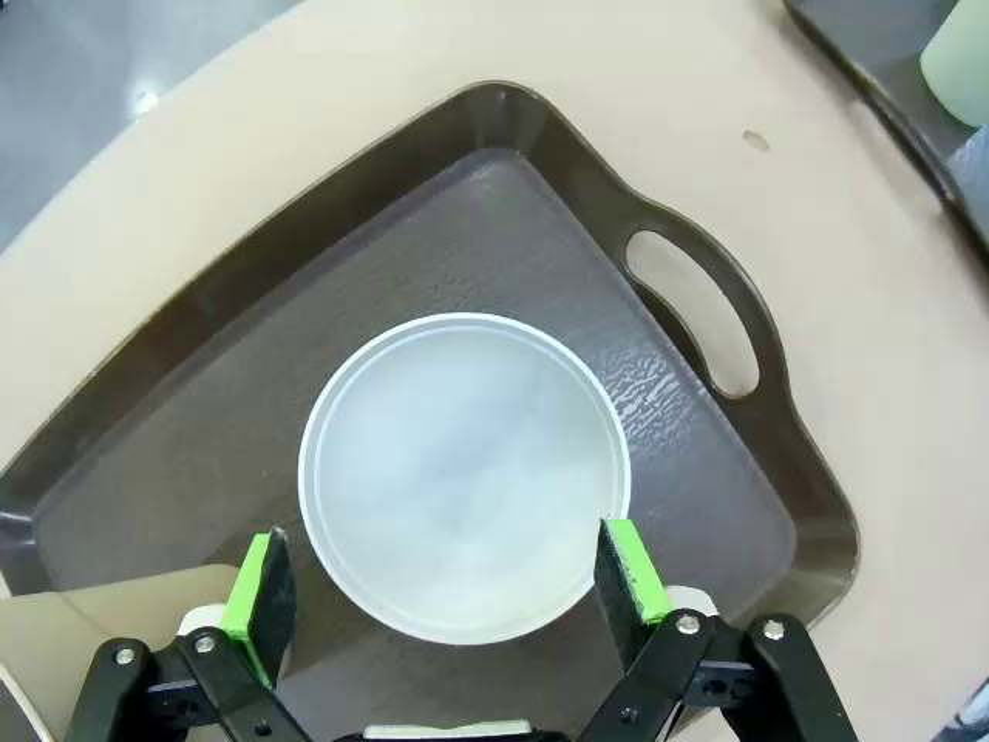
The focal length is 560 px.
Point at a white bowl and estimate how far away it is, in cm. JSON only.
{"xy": [465, 470], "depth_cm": 22.1}
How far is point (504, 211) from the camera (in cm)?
25.2
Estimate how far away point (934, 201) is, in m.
0.24
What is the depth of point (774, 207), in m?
0.25
